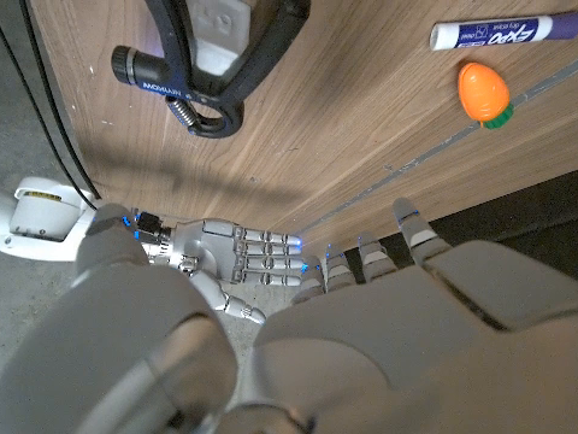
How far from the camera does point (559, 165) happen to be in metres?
0.429

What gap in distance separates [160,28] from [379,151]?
1.055 ft

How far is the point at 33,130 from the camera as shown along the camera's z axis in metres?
0.911

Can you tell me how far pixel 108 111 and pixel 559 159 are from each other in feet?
2.164

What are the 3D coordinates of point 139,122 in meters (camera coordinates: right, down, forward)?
(-0.192, -0.111, 0.355)

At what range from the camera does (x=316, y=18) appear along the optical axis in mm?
233

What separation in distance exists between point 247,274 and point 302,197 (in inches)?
8.15

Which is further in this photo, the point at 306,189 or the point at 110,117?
the point at 306,189

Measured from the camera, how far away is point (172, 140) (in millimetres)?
390

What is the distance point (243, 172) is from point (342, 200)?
22.3cm

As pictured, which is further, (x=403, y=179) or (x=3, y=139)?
(x=3, y=139)

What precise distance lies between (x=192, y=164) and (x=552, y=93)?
48.4cm

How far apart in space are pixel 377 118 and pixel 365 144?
0.166ft

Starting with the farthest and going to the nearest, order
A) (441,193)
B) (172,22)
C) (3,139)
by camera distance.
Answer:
(3,139), (441,193), (172,22)

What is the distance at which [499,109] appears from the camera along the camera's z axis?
27.1cm

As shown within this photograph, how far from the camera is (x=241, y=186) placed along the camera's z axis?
1.687 feet

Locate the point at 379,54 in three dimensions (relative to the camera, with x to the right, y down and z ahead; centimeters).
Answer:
(8.9, -14.5, 26.2)

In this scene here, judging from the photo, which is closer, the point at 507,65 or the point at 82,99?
the point at 507,65

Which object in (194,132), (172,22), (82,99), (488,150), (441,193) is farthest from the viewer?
(441,193)

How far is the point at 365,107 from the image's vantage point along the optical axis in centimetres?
32.5

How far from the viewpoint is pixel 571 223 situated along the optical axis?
431 millimetres

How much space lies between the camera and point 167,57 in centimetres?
18.6

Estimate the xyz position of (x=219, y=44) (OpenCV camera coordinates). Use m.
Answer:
(-0.050, -0.117, 0.203)
